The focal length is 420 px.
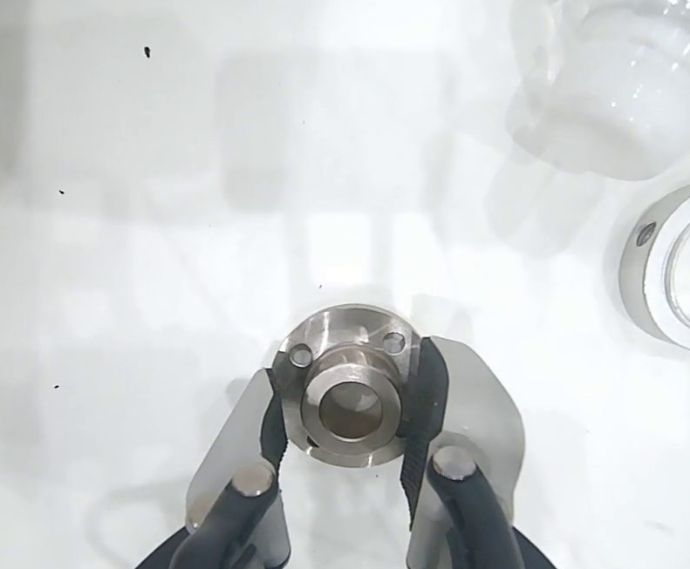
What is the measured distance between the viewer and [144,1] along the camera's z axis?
131 mm

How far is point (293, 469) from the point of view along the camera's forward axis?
5.96 inches

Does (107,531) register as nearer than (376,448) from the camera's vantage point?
No

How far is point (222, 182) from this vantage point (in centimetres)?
13.7

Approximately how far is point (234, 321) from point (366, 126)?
75 millimetres

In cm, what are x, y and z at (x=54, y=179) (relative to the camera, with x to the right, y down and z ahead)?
(-9.4, -3.3, 14.1)

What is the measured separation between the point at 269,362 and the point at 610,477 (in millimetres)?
132

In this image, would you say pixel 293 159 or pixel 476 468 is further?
pixel 293 159

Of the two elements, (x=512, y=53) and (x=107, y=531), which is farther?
(x=107, y=531)

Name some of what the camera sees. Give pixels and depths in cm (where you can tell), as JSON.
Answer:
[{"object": "clear plastic bottle", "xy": [655, 39]}, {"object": "small steel flanged fitting", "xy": [342, 399], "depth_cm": 12.0}]

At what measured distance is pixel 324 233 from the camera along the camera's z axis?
5.40 inches

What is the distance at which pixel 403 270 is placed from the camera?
13.7cm

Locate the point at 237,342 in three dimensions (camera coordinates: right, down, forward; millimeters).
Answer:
(-39, 22, 145)

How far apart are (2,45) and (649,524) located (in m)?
0.277

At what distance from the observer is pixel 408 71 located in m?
0.128

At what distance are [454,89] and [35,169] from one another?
0.436 ft

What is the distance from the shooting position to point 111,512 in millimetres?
160

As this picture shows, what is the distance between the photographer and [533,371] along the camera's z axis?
0.138 metres
